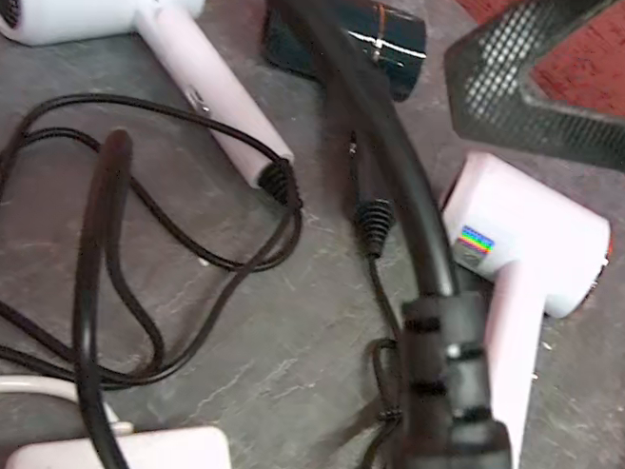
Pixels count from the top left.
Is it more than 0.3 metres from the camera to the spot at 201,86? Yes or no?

Yes

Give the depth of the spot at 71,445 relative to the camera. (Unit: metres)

0.270

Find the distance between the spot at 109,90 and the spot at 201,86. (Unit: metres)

0.060

